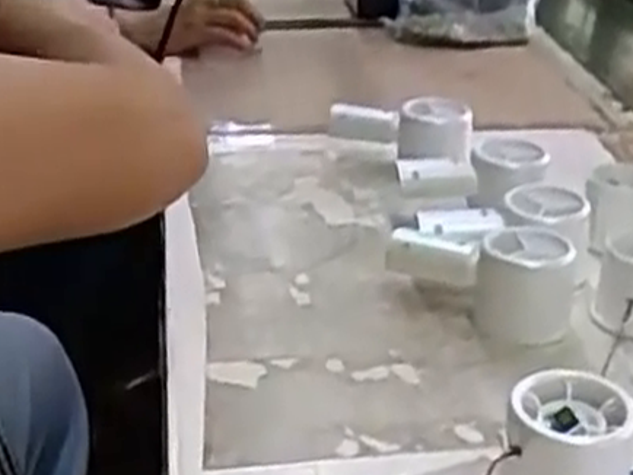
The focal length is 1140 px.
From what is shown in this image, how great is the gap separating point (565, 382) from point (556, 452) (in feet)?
0.134

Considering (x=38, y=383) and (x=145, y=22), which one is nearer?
(x=38, y=383)

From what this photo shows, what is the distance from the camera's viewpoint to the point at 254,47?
1.197 metres

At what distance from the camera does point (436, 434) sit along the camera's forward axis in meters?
0.586

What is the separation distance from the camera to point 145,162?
1.803 feet

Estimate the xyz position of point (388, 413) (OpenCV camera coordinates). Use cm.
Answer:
(3.9, 9.4, 60.8)

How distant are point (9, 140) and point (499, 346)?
0.315 m

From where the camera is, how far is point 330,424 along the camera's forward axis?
593mm

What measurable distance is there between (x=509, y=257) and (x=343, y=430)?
15.8cm

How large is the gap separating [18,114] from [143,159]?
0.223 ft

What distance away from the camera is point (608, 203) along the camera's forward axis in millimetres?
794

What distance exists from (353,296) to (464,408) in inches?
5.92

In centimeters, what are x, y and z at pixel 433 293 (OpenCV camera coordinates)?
(7.4, 3.6, 71.6)

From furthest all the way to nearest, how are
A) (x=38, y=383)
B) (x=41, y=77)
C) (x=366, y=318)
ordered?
1. (x=38, y=383)
2. (x=366, y=318)
3. (x=41, y=77)

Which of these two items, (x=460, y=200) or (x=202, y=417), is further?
(x=460, y=200)

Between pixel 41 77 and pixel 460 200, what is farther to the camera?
pixel 460 200

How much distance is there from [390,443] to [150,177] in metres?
0.181

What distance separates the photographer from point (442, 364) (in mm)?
654

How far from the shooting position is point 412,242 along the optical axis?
704 mm

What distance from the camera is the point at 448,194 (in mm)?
821

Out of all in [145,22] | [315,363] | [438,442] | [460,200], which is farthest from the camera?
[145,22]

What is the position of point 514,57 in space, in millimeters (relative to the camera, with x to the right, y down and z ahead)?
(214, -195, 1220)

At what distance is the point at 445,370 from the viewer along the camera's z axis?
0.650 metres
